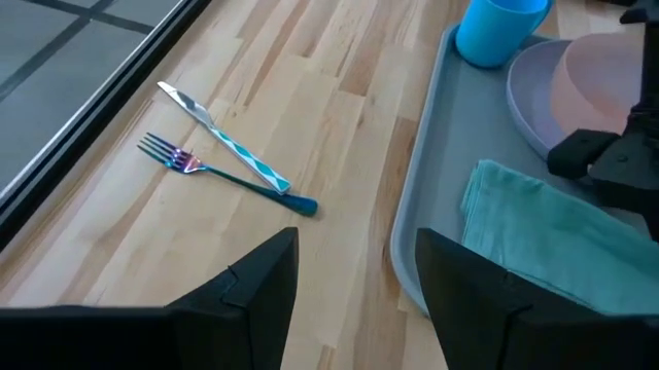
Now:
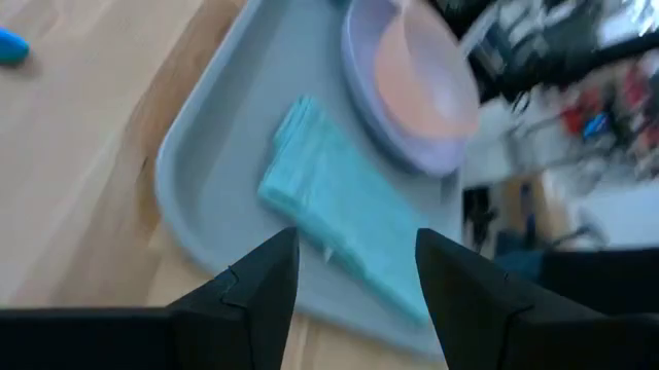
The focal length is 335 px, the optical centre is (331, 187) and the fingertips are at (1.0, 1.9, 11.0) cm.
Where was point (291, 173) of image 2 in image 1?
[482, 236]
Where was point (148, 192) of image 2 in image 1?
[390, 269]
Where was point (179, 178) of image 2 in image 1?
[405, 254]
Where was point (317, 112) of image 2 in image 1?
[494, 170]
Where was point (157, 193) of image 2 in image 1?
[394, 268]
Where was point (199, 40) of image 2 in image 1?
[397, 155]
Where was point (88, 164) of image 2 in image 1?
[355, 259]
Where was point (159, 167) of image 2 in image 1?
[392, 251]
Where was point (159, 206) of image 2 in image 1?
[397, 276]
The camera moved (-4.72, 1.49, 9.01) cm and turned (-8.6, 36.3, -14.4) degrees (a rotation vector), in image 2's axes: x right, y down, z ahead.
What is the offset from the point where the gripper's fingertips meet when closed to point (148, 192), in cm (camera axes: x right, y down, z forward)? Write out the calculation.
Same point in image 1: (390, 269)
Lens distortion: small, but the shift is too small to rely on once the turn is undone
Depth by eye ≈ 20.8 cm
Right of the camera = (x - centre x) * depth / focal length = (148 - 331) * 20.8 / 335 = -11.4 cm
Down from the camera = (y - centre y) * depth / focal length = (192 - 187) * 20.8 / 335 = 0.3 cm
Offset = (right, down, depth) - fingertips = (-11.4, 0.3, 20.8) - (1.0, 1.9, 11.0) = (-12.4, -1.6, 9.8) cm
Between the fingers? no
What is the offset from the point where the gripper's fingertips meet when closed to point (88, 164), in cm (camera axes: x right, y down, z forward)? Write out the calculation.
Same point in image 1: (355, 259)
Lens distortion: small
Corrected for the turn = (355, 259) rotated by (8.6, -36.3, 14.4) degrees = (107, 189)
Parallax in y = 189 - 164 = 25 px
Pixels from centre = 189 - 187 = 2 px
Depth = (focal length * move down - pixels from centre * move ahead) / parallax = (335 * 1.49 - 2 * 9.01) / 25 = (499.15 - 18.02) / 25 = 481.13 / 25 = 19.2 cm
Right of the camera ≈ -14.2 cm
Down from the camera ≈ -1.3 cm
Offset = (right, down, depth) - fingertips = (-14.2, -1.3, 19.2) - (1.0, 1.9, 11.0) = (-15.2, -3.2, 8.2) cm
Between the fingers? no
